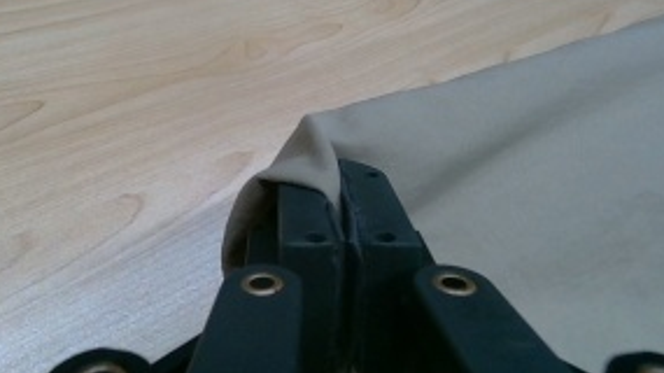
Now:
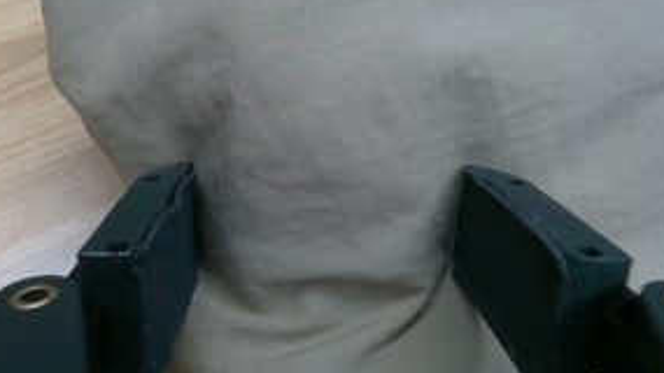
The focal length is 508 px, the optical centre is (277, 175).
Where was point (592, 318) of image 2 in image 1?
on the gripper
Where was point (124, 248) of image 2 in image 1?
on the gripper
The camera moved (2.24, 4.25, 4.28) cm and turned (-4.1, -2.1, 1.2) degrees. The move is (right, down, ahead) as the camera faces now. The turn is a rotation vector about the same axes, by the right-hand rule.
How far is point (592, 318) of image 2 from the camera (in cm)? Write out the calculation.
Same point in image 1: it moves with the camera, so can't triangulate
Estimated depth ≈ 6.9 cm
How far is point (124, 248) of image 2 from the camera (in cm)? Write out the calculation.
Same point in image 1: it moves with the camera, so can't triangulate
Estimated depth ≈ 7.2 cm
